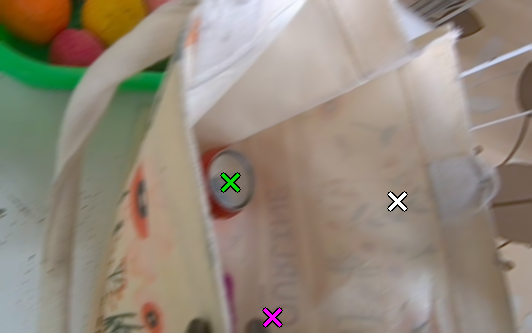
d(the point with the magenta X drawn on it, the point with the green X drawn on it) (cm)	13
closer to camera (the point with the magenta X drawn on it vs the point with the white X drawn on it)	point with the white X drawn on it
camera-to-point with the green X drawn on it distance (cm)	28
